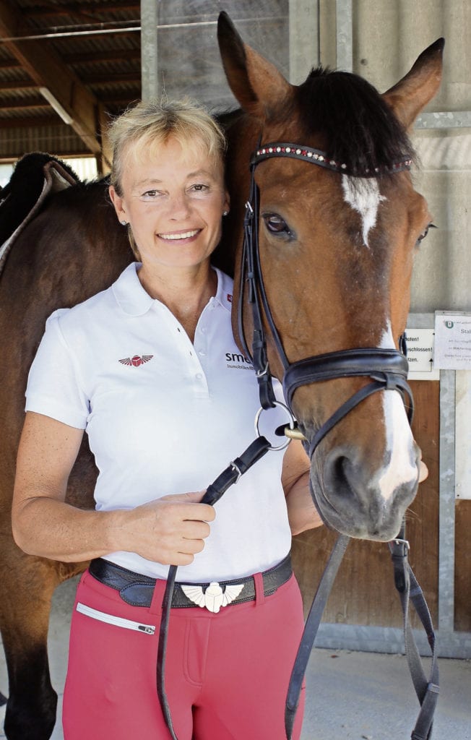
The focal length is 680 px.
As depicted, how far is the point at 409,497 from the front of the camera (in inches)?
40.2

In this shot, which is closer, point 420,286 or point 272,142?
point 272,142

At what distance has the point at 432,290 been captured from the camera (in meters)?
3.14

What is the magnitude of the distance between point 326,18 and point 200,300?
2298 millimetres

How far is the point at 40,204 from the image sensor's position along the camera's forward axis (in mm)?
2193

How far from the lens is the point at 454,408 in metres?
3.13

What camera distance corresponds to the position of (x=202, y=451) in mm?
1250

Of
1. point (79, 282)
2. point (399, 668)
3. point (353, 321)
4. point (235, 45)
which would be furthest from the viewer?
point (399, 668)

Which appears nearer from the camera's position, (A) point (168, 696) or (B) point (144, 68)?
(A) point (168, 696)

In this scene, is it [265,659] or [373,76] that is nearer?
[265,659]

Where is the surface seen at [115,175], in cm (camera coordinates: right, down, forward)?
(-26, -42, 146)

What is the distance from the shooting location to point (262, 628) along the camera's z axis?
4.03 feet

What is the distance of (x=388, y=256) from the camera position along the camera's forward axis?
1.15m

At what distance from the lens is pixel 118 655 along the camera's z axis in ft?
3.86

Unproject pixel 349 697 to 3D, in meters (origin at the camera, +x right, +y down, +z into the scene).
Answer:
(0.49, 1.41, 2.91)

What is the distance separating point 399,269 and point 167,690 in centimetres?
83

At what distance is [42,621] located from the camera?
1978mm

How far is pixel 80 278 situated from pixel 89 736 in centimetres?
118

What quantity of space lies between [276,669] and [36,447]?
60 centimetres

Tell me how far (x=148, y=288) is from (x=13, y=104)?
473 inches

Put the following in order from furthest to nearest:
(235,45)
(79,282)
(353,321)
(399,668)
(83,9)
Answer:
(83,9) > (399,668) > (79,282) > (235,45) > (353,321)

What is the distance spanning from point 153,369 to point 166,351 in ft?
0.17

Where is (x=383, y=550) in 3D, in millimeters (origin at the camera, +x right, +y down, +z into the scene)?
(704, 859, 3232)
